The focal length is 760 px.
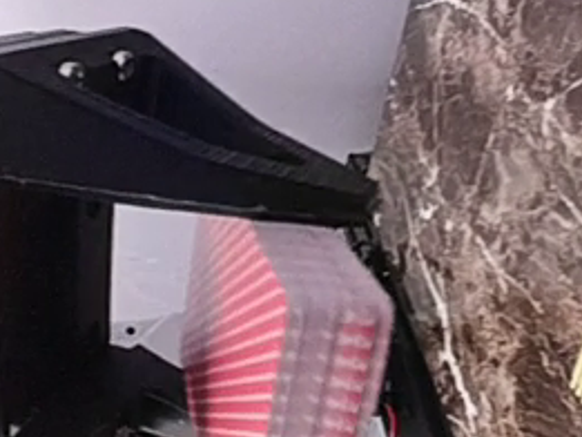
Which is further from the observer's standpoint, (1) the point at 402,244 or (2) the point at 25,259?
(1) the point at 402,244

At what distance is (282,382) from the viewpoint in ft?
0.380

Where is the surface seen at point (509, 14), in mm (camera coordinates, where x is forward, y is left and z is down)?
(390, -117, -110)

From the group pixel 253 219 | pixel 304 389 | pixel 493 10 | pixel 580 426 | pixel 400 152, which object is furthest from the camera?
pixel 400 152

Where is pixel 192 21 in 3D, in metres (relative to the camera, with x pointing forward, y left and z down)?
(0.585, 0.079, -0.154)

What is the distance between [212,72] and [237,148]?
1.533 ft

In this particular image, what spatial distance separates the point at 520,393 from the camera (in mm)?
366

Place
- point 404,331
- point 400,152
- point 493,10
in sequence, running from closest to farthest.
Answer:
point 493,10 → point 404,331 → point 400,152

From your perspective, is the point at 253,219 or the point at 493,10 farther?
the point at 493,10

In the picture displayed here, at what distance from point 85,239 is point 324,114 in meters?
0.481

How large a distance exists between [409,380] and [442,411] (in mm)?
44

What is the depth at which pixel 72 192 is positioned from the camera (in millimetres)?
135

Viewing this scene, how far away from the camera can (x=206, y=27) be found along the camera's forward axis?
1.939ft

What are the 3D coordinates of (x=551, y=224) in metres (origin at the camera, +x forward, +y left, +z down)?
(0.343, -0.122, 0.003)

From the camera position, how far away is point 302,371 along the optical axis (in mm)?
115

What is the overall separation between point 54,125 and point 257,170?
0.123 ft

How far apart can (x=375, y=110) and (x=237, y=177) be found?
537 millimetres

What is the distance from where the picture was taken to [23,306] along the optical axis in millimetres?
170

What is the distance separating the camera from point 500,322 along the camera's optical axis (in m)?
0.392

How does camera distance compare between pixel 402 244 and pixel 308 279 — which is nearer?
pixel 308 279

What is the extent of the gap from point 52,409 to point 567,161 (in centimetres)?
24.9

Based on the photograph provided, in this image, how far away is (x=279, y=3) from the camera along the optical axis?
0.585 metres

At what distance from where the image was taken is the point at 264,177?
0.137m
